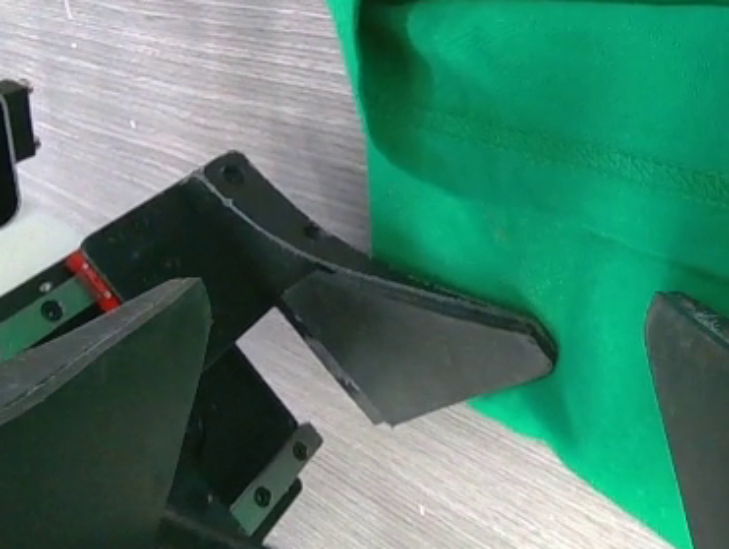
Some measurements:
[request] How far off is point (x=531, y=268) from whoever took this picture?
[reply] It's about 193 millimeters away.
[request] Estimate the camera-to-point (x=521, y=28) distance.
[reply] That's 149 millimeters.
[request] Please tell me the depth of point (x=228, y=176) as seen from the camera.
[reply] The depth is 242 millimeters.
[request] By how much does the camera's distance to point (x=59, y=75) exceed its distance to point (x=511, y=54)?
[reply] 237 millimeters, approximately.
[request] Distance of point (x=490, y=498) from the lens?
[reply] Point (x=490, y=498) sits about 261 millimeters away.
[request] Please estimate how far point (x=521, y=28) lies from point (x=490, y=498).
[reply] It comes to 167 millimeters.
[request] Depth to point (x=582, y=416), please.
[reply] 188 millimeters, roughly.
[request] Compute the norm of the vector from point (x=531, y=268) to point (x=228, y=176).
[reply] roughly 101 millimeters
